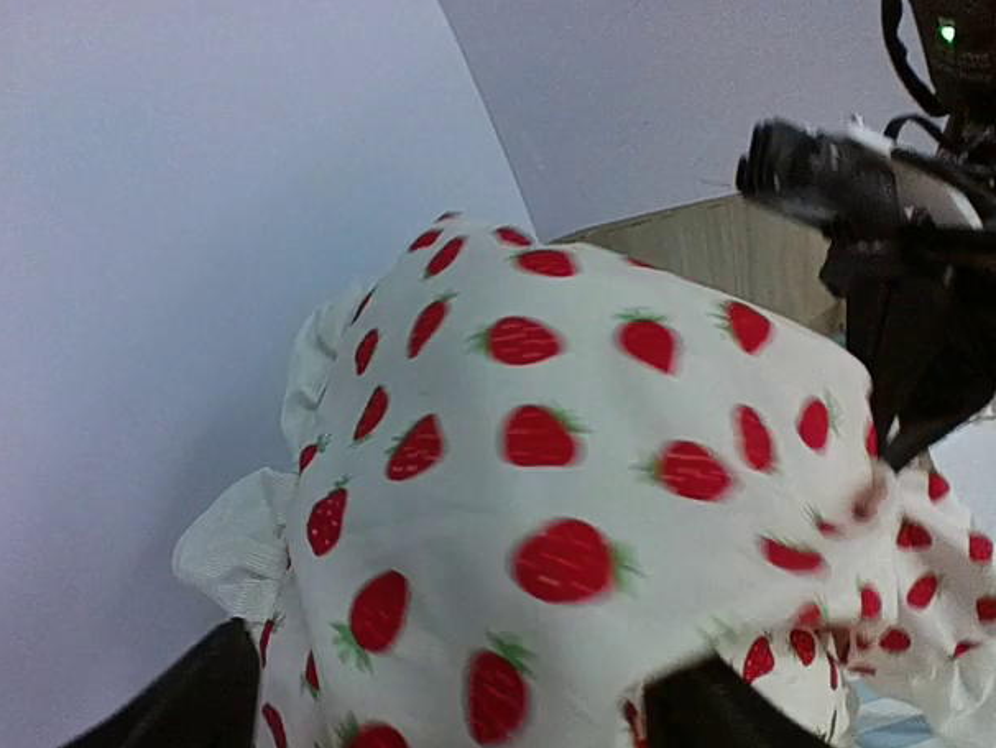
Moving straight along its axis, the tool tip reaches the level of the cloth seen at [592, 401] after 1.6 inches.
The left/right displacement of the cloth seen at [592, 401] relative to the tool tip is 1.1 inches right.
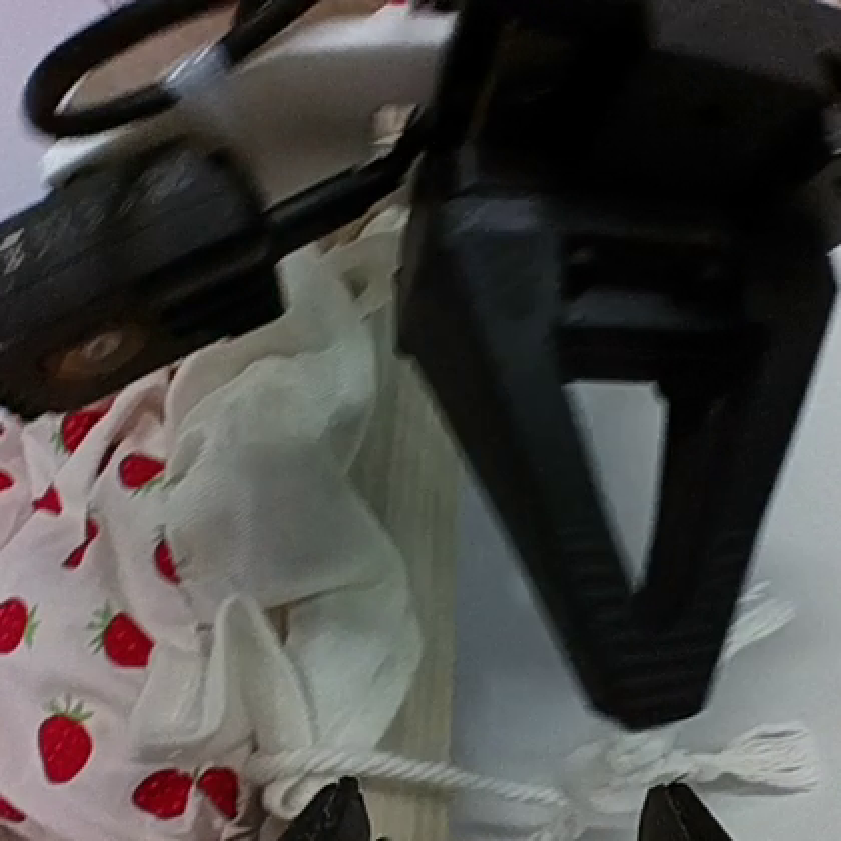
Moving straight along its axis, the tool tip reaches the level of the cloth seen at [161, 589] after 2.9 inches.
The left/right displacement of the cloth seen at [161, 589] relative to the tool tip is 3.7 inches left.
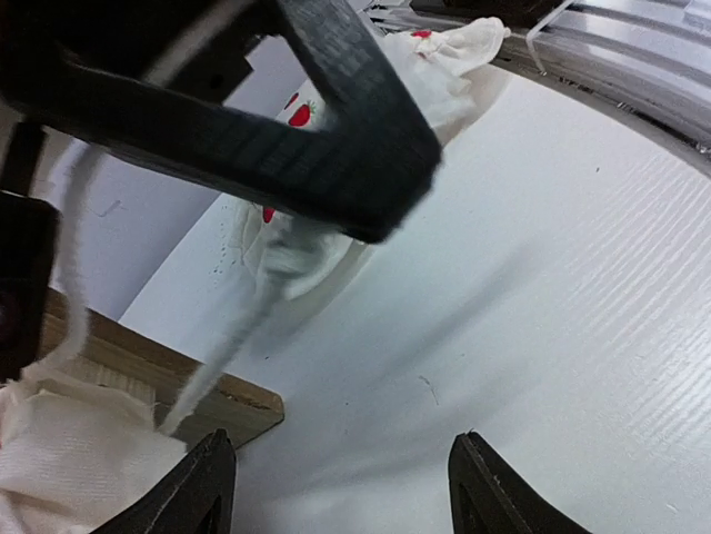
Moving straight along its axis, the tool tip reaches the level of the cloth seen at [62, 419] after 0.3 inches.
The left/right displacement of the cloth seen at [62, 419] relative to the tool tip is 4.1 inches left.
